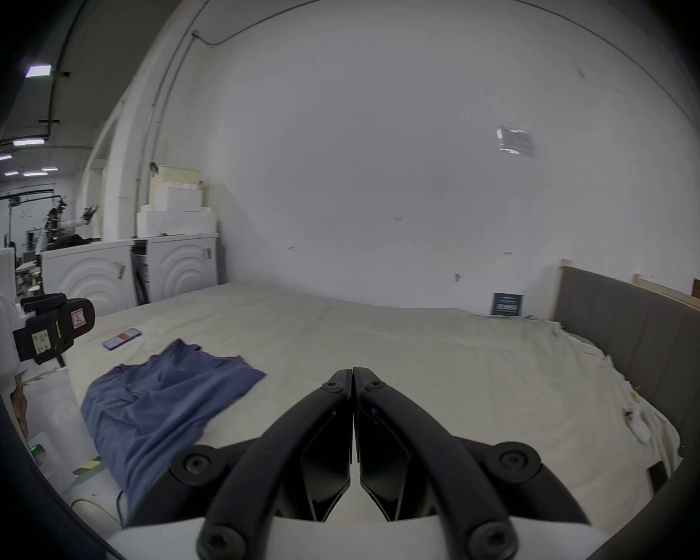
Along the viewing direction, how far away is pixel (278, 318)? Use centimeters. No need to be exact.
Depth: 88 centimeters.
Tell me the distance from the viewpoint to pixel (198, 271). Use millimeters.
Looks like 1266 millimeters.
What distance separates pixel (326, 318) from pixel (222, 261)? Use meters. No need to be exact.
My estimate is 1.15 meters.
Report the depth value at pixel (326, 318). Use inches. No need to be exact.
Roughly 36 inches from the viewpoint.
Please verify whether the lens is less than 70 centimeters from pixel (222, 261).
nope
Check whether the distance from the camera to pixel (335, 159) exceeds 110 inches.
nope
